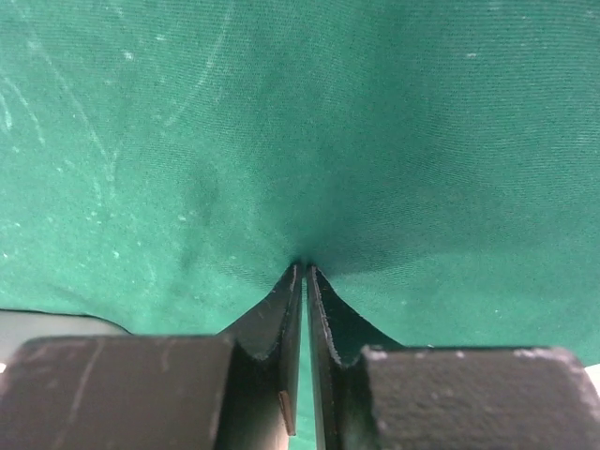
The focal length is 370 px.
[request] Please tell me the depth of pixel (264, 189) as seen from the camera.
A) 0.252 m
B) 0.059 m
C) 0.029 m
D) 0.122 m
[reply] D
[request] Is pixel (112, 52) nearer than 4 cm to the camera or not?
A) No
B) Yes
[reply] A
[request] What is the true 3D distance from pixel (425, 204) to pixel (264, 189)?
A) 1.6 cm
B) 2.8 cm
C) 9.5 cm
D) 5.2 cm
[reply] D
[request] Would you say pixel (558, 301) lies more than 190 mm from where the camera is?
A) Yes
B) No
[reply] B
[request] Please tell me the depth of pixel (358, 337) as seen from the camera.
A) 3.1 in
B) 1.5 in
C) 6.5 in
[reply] A
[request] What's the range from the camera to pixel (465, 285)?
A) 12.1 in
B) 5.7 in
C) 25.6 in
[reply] B
